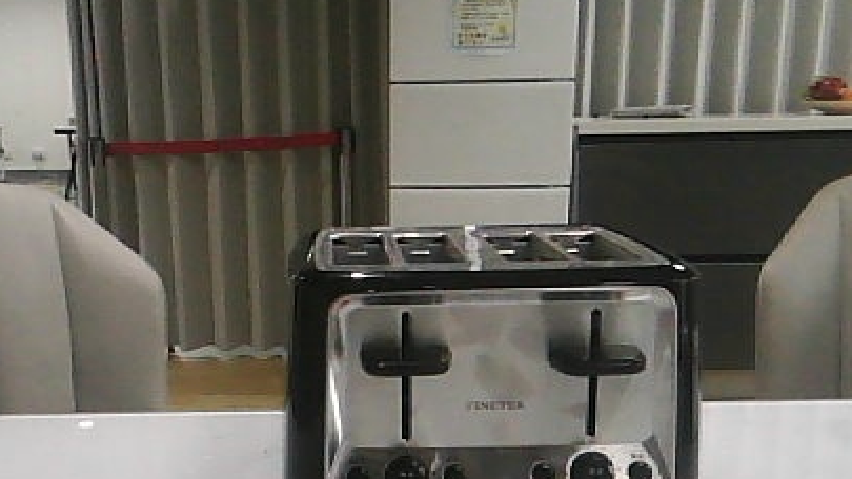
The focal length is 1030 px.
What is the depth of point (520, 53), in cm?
294.3
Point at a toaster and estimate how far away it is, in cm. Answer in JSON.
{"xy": [493, 381], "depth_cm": 63.1}
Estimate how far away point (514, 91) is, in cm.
297.3
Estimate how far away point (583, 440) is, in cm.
63.7
